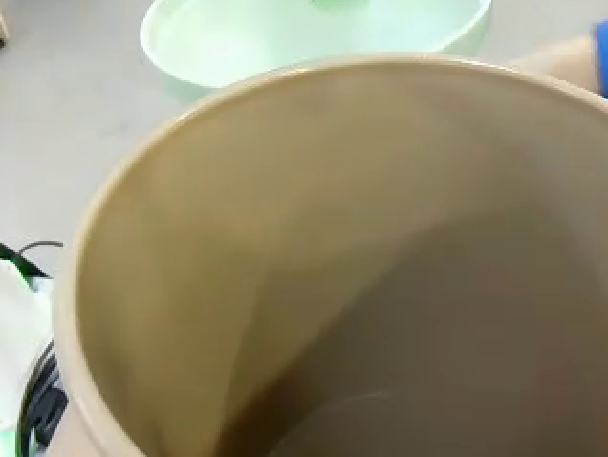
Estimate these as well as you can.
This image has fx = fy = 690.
- Measure the spot at pixel column 580, row 289 to the spot at pixel column 597, row 381, straight line. (Unit: cm)
- 1.6 centimeters.
- Which one is more distant from the lens: the spot at pixel column 188, row 178 or the spot at pixel column 23, row 134?
(a) the spot at pixel column 23, row 134 (b) the spot at pixel column 188, row 178
- (a)
- Length of the straight line joining the spot at pixel column 236, row 383 and the spot at pixel column 201, row 119?
(a) 9.9 centimeters (b) 5.2 centimeters
- (b)
- Is distance camera to the spot at pixel column 236, row 383 smaller than 20 centimeters?
(a) Yes (b) No
- (a)
- Quick one: depth of the spot at pixel column 597, row 381?
(a) 39.2 centimeters (b) 5.5 centimeters (c) 10.6 centimeters (d) 20.4 centimeters
- (c)
- distance from camera to the spot at pixel column 532, row 234?
(a) 22.0 centimeters (b) 11.0 centimeters
- (b)
- Calculate the distance from the spot at pixel column 532, row 234 to the spot at pixel column 23, row 134.
(a) 252.4 centimeters (b) 507.3 centimeters
- (a)
- Check: the spot at pixel column 580, row 289 nearer than 30 centimeters to camera?
(a) No (b) Yes
- (b)
